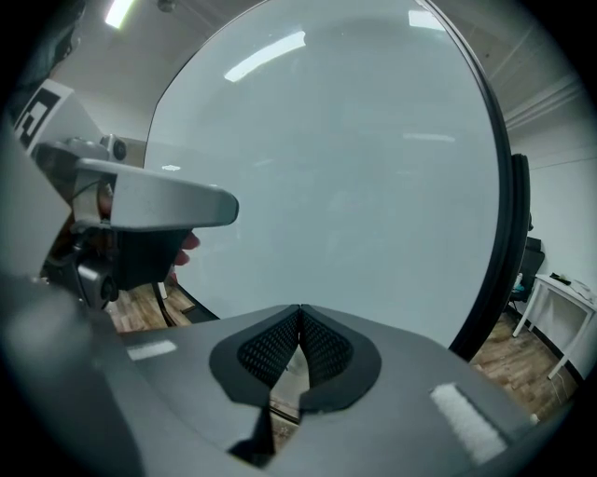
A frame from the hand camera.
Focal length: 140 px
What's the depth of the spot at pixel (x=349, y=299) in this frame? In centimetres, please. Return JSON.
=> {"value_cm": 13.6}
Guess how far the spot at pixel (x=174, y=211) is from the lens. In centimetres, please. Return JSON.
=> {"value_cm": 6.1}
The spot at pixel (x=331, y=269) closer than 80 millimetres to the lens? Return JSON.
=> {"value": false}
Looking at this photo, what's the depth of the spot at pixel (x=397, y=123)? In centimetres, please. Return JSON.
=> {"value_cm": 9.3}
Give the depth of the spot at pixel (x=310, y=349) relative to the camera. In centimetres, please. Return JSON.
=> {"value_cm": 8.1}
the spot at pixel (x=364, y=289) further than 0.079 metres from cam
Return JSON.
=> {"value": true}
